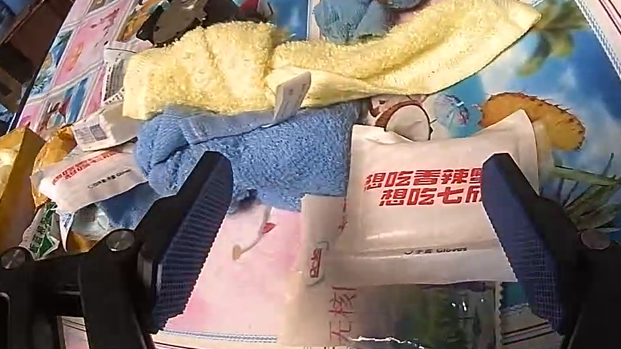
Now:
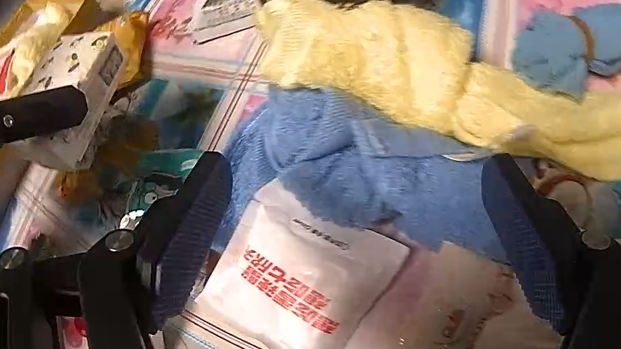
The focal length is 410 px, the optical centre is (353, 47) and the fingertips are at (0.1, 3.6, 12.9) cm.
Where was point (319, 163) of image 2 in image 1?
[167, 163]
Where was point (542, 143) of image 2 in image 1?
[350, 83]
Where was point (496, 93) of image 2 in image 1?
[300, 60]
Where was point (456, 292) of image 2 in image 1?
[317, 236]
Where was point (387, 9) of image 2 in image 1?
[198, 32]
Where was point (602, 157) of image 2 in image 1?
[420, 72]
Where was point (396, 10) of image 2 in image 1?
[205, 30]
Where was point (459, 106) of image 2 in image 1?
[268, 82]
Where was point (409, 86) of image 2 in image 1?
[225, 82]
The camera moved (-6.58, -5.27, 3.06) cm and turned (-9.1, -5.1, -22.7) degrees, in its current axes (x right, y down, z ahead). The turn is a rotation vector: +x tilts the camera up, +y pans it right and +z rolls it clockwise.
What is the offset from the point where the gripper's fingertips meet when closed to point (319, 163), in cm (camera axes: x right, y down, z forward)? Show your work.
Same point in image 1: (167, 163)
Lens distortion: large, but it has little effect on this depth
Without the rotation = (167, 163) rotated by (9.1, 5.1, 22.7) degrees = (195, 25)
Disparity in y = 25 - 163 = -138 px
Pixels from centre = 25 - 47 = -22 px
Depth = (focal length * move down - pixels from centre * move ahead) / disparity = (410 * (-5.27) - (-22) * 3.06) / (-138) = (-2160.7 - (-67.32)) / (-138) = -2093.38 / (-138) = 15.2 cm
Right of the camera = (x - centre x) * depth / focal length = (319 - 353) * 15.2 / 410 = -1.3 cm
Down from the camera = (y - centre y) * depth / focal length = (163 - 47) * 15.2 / 410 = 4.3 cm
Offset = (right, down, depth) - fingertips = (-1.3, 4.3, 15.2) - (0.1, 3.6, 12.9) = (-1.4, 0.7, 2.3) cm
Between the fingers? no
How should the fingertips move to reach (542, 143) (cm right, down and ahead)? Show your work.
Same point in image 1: (350, 83)
Lens distortion: too large to triangulate
Depth ≈ 15.5 cm
Right of the camera ≈ 7.9 cm
Down from the camera ≈ 4.0 cm
Offset = (right, down, depth) - fingertips = (7.9, 4.0, 15.5) - (0.1, 3.6, 12.9) = (7.8, 0.4, 2.6) cm
Between the fingers? no
